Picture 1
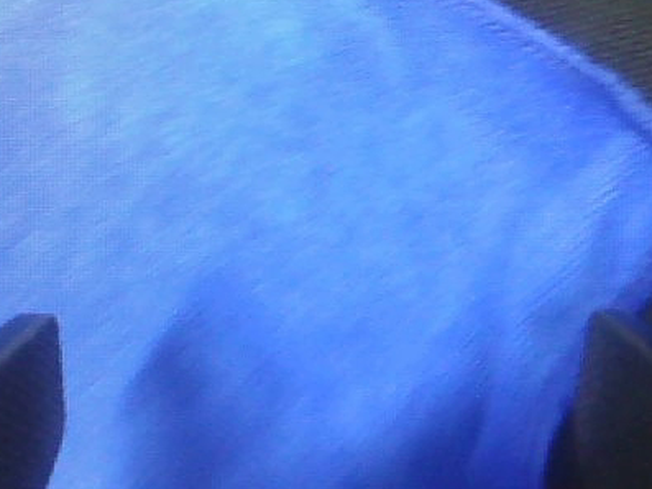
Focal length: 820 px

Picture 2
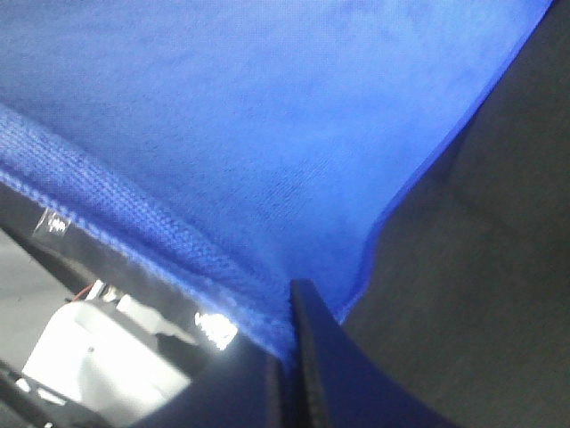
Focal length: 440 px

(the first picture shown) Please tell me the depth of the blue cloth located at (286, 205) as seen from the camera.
approximately 5.9 in
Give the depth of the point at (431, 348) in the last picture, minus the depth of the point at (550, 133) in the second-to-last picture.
8.6 in
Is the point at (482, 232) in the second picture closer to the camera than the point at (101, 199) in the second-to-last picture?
nope
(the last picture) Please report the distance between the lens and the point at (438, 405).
approximately 14.6 in
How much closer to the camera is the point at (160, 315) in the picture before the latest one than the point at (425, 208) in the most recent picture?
9.1 in
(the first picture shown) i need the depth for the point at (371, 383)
approximately 5.6 in
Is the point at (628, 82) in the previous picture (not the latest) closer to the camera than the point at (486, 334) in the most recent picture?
yep
